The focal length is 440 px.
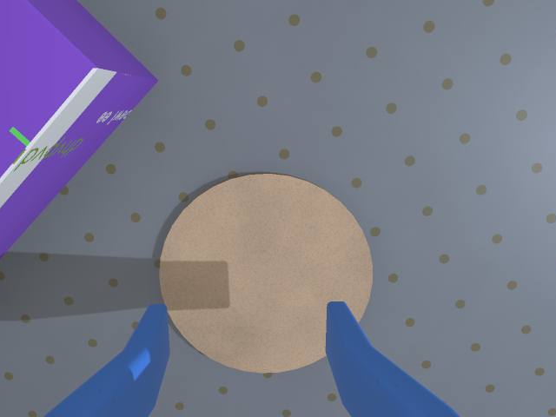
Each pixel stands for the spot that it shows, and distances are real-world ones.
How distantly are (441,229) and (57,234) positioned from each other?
17.8cm

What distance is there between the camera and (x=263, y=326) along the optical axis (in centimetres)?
21.2

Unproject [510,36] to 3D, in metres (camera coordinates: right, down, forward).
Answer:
(0.095, -0.071, 0.190)

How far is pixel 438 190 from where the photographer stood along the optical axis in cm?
20.4

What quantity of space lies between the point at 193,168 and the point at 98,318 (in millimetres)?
90

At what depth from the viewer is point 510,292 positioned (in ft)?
0.713

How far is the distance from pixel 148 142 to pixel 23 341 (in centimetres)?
12.2

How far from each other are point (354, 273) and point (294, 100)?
0.083 meters

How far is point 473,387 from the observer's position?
229 mm

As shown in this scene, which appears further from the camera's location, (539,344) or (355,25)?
(539,344)

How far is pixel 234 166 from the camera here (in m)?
0.197

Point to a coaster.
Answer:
[263, 270]

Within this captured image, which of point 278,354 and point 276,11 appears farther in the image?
point 278,354

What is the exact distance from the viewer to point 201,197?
19.5cm

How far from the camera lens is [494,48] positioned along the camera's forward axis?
0.191 m

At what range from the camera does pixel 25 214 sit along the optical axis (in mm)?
174

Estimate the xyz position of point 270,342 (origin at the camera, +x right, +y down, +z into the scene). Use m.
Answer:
(-0.004, 0.065, 0.214)

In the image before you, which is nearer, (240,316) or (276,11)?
(276,11)
